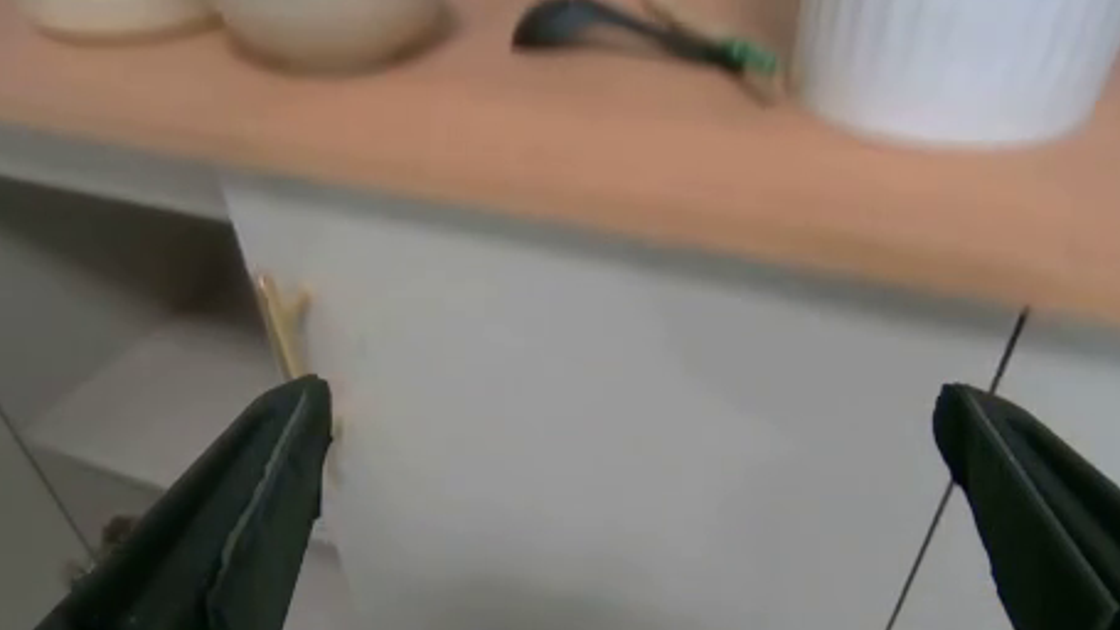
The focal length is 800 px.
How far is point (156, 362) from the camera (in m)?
0.840
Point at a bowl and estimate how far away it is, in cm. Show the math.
Pixel: (333, 28)
Edge pixels: (227, 27), (436, 27)
Apparent size = 436 - 227 = 209 px
True size ≈ 11.0 cm
Depth = focal length × true size / apparent size = 800 × 11.0 / 209 = 42.1 cm
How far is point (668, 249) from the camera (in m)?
0.350
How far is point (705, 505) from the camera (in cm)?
45.4
